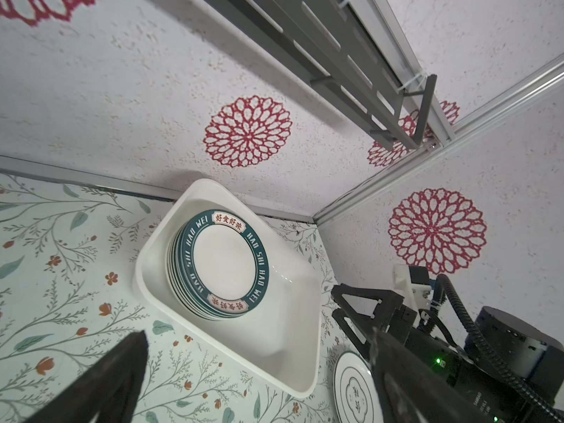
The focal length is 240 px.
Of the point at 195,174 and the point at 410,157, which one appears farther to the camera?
the point at 410,157

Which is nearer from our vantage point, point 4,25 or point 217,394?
point 4,25

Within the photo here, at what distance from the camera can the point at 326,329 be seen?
1.893 feet

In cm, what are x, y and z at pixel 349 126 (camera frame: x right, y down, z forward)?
(13.8, -16.5, 50.4)

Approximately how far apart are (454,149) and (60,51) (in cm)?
78.2

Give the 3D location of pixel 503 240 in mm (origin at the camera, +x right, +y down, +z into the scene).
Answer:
(490, 61, 573)

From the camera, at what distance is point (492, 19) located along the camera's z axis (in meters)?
0.386

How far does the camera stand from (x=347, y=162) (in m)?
0.616

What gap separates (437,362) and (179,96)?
371mm

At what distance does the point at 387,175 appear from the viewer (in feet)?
2.350

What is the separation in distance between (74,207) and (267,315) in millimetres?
373

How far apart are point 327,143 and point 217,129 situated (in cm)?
24.8

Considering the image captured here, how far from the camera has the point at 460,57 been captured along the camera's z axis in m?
0.429

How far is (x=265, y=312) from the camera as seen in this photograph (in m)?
0.474

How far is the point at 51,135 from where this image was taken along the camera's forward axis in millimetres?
304

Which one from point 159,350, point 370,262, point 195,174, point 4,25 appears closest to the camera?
point 4,25

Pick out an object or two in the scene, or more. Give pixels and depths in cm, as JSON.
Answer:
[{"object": "clover emblem", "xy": [353, 391], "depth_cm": 54.2}]

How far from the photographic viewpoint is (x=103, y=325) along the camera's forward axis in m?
0.290
